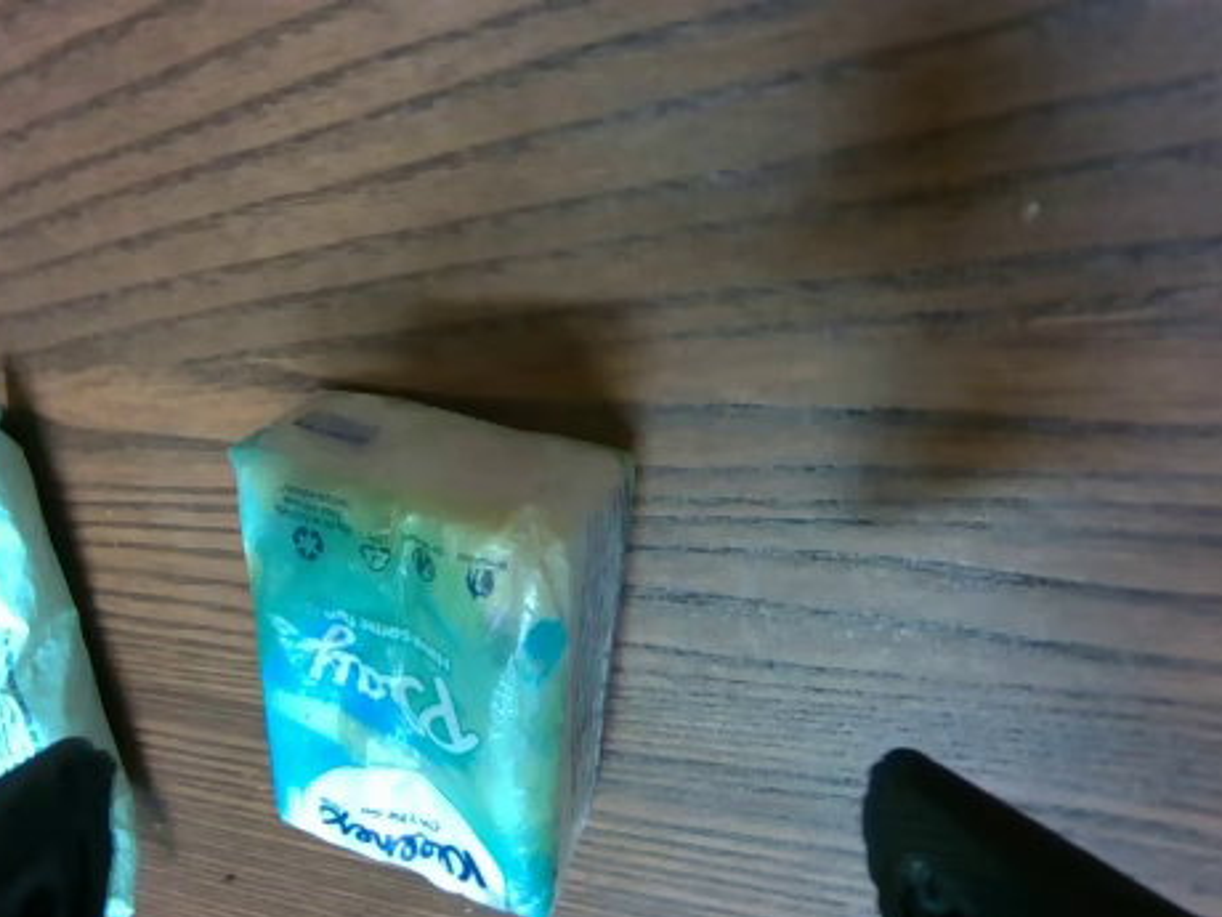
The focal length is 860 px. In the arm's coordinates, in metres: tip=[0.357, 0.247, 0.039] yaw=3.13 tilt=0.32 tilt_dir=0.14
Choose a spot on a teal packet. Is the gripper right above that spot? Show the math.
Teal packet: pixel (431, 519)
Going straight down, the gripper lands at: (553, 689)
Error right in the picture ≈ -0.016 m
Error up in the picture ≈ 0.022 m
Picture right, in the arm's axes = (cos(yaw), sin(yaw)) = (cos(3.13), sin(3.13)) = (-1.000, 0.012)
Picture up, in the arm's axes = (-sin(yaw), cos(yaw)) = (-0.012, -1.000)
Move = error right × picture right + error up × picture up = -0.016 × (-1.000, 0.012) + 0.022 × (-0.012, -1.000) = (0.016, -0.022) m
New position = tip + move = (0.357, 0.247) + (0.016, -0.022) = (0.373, 0.225) m
Distance to move = √(0.016² + (-0.022)²) = 0.027 m
Lined up (within 0.02 m)? 0.027 ≥ 0.02, so no
